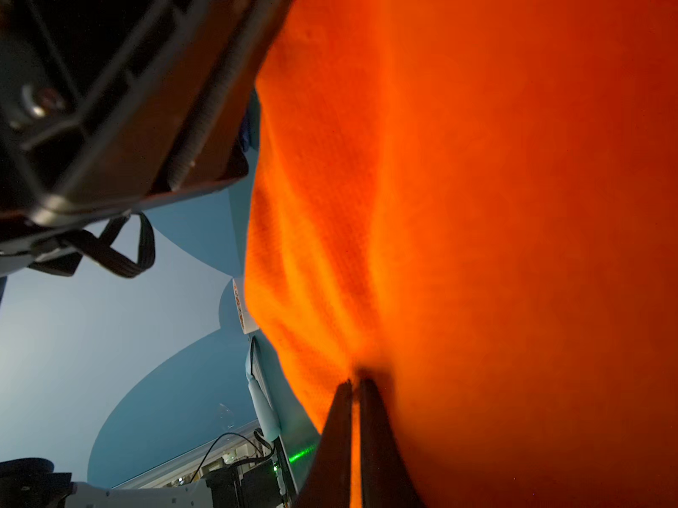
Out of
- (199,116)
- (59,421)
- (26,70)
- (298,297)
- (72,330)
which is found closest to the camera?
(26,70)

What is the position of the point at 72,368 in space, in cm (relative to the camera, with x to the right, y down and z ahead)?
(-53.8, 21.5, 61.7)

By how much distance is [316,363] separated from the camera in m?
0.114

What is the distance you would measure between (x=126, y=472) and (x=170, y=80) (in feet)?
3.301

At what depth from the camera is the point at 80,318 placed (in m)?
0.586

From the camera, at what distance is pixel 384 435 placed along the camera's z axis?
71 mm

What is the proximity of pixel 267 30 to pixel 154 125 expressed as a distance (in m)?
0.034

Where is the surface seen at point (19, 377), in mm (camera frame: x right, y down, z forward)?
(-605, 218, 586)

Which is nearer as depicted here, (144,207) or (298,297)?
(144,207)

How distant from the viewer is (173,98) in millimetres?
64

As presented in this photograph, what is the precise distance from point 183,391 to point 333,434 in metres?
0.810

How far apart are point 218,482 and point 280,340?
0.505m

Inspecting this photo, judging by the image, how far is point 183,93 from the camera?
65 mm

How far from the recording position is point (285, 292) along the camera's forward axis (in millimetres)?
115

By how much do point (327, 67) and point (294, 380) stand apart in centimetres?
10.7

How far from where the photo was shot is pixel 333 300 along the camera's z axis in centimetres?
9.7

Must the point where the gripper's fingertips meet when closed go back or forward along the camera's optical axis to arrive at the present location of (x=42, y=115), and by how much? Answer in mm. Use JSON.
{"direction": "back", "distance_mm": 44}

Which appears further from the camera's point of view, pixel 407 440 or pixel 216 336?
pixel 216 336

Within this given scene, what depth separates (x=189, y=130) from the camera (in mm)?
76

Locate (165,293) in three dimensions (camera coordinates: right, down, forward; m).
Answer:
(-0.363, 0.076, 0.625)

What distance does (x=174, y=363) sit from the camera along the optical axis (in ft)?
2.290

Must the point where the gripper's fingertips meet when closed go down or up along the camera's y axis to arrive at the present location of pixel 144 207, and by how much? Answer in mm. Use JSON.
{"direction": "up", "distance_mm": 58}

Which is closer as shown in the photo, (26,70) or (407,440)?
(26,70)

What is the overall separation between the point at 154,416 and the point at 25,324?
1.080 feet

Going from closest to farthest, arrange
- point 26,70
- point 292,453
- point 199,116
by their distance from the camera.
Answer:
1. point 26,70
2. point 199,116
3. point 292,453

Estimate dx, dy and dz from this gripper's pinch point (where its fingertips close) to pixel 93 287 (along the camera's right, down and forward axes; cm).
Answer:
(-47.0, 1.3, 47.5)

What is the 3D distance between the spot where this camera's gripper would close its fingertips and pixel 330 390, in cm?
1.5
